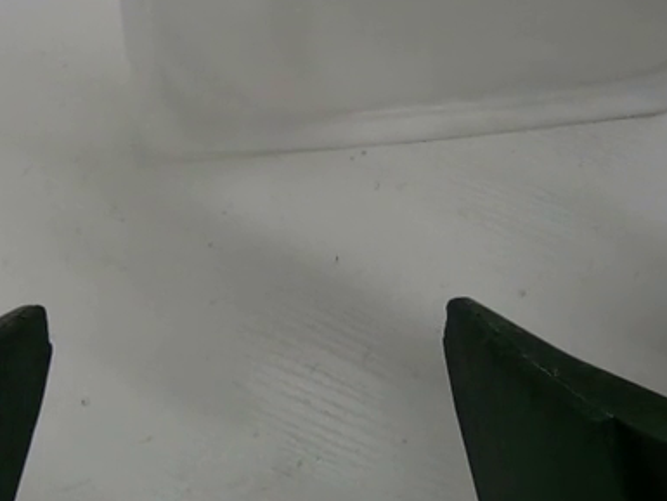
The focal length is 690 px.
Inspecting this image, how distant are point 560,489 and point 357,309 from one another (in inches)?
8.79

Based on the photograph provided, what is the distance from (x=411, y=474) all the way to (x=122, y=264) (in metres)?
0.159

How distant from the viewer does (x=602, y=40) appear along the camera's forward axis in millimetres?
313

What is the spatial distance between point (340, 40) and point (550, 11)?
8.8 cm

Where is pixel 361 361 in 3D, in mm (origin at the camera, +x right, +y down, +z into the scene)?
(12, 49, 308)

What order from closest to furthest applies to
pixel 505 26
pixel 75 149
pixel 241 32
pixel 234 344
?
pixel 241 32, pixel 505 26, pixel 234 344, pixel 75 149

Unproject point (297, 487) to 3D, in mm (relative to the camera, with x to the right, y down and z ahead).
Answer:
(-16, 98, 286)

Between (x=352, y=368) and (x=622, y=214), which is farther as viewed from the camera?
(x=622, y=214)

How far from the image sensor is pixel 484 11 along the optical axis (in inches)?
10.39

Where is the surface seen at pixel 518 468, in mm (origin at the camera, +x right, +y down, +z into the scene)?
(28, 33, 109)

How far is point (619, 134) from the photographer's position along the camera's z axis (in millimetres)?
361

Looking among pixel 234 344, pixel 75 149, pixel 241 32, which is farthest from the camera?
pixel 75 149

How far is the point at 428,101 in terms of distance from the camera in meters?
0.334

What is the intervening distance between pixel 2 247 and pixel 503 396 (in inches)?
10.78

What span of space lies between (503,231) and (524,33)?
3.66 inches

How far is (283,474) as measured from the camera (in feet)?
0.943

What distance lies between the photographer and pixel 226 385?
29.9cm

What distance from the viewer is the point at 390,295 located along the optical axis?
320 millimetres

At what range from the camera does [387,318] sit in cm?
31.6

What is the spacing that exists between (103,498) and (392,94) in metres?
0.218

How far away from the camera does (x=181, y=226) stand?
1.066ft

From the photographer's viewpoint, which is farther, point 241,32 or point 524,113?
point 524,113

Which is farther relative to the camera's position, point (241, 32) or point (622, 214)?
point (622, 214)
